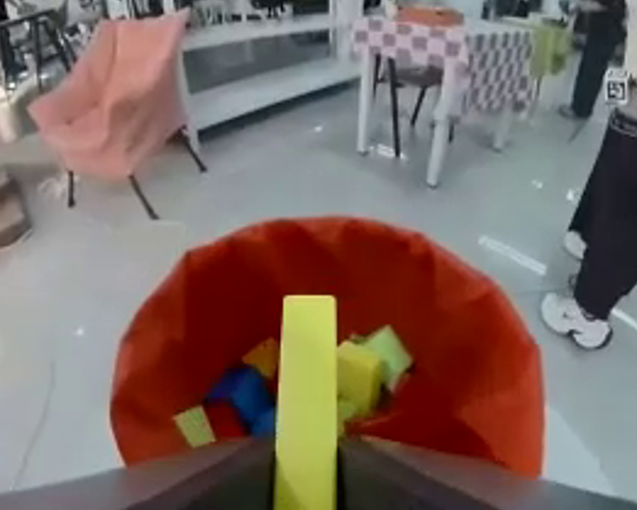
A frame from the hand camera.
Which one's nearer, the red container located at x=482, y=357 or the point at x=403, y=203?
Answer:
The red container located at x=482, y=357 is closer to the camera.
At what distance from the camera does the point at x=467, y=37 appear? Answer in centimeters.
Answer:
The point at x=467, y=37 sits about 128.1 cm away.
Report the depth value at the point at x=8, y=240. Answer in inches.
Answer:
That's 58.9 in.
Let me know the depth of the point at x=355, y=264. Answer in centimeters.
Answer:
Around 21.9 cm.
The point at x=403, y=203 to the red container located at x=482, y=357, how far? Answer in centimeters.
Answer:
~157.9 cm
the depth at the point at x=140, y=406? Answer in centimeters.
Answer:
That's 14.4 cm.
